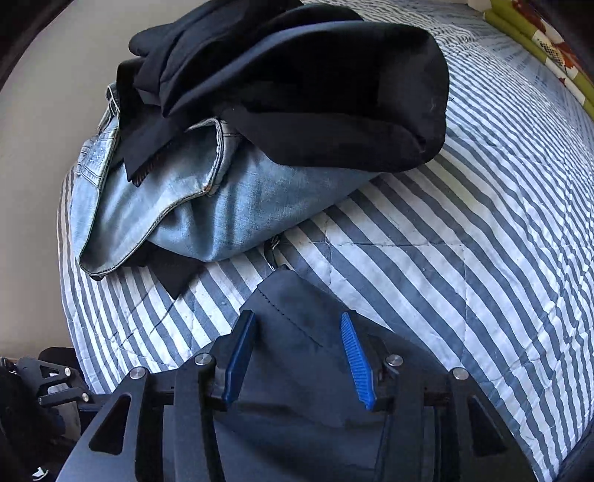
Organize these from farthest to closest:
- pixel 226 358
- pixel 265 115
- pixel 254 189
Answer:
pixel 254 189 → pixel 265 115 → pixel 226 358

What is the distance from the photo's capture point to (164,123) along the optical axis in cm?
34.1

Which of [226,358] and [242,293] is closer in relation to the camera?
[226,358]

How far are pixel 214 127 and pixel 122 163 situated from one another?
12.74 inches

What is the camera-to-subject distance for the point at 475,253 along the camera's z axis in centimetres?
38.3

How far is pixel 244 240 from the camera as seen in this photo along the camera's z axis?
429 millimetres

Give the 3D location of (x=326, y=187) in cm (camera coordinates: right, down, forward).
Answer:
(5.1, -12.1, 38.8)

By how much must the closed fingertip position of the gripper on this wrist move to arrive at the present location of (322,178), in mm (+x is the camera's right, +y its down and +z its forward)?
(43, -169, 248)

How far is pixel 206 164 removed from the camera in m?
0.39

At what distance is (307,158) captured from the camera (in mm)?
325

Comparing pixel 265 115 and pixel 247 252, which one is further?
pixel 247 252

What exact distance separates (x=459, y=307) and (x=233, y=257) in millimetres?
487

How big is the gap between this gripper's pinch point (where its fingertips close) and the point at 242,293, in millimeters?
351

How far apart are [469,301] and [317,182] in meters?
0.39

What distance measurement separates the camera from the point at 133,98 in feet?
1.25

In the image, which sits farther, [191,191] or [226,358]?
[191,191]

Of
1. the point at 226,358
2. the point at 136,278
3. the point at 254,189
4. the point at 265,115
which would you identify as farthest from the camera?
the point at 136,278

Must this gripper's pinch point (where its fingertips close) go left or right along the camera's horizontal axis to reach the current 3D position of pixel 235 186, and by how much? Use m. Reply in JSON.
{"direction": "left", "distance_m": 0.114}

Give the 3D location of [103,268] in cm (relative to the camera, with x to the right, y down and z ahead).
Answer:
(-52.9, 3.5, 46.0)

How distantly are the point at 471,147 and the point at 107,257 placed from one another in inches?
40.92

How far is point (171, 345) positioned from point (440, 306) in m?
0.60

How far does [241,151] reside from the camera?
37.8 cm

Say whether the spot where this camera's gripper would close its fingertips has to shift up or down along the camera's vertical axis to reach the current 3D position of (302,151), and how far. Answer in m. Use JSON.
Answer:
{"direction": "up", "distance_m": 0.191}

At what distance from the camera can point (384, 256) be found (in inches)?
16.70

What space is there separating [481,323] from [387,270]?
0.25 m

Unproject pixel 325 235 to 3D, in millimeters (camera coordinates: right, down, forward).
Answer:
(57, -40, 455)

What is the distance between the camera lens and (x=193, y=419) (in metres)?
0.04
